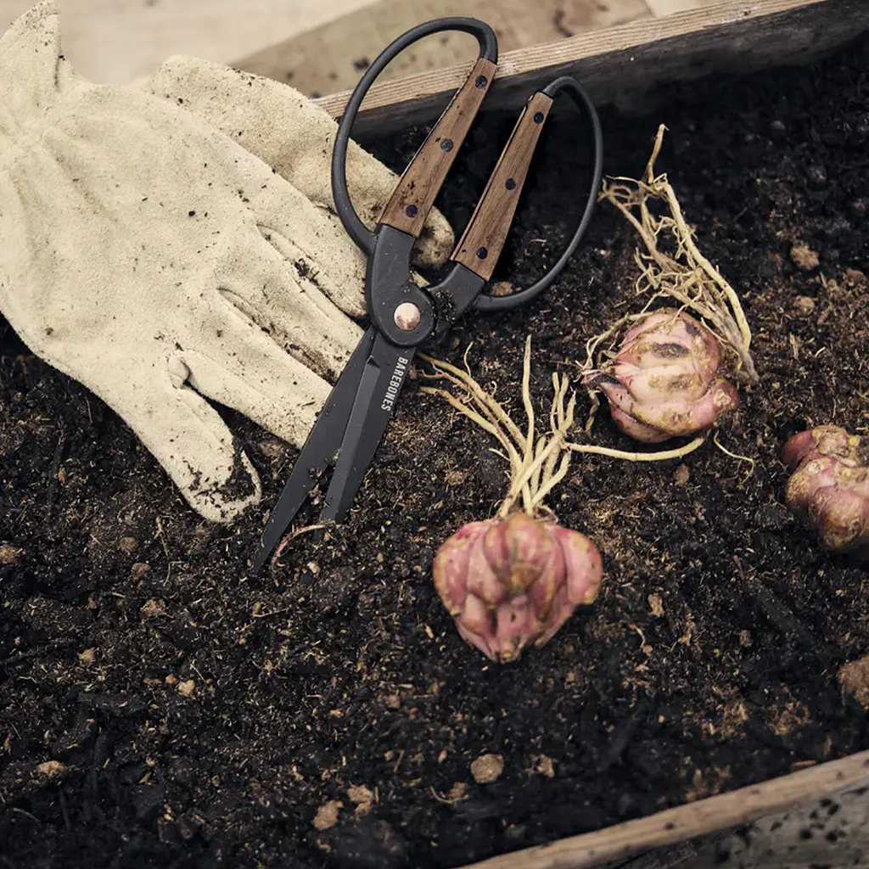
The wooden scissor handle seen at <501, 192> less wide than 3 cm? Return a boolean.
true
distance from camera to the black scissor blade seen at <316, 449>?
55.5 cm
How long would the black scissor blade seen at <316, 449> be if I held it up to a ruler?
11.7 cm
The length of the garden scissors seen at <392, 269> is what?
25.4 cm
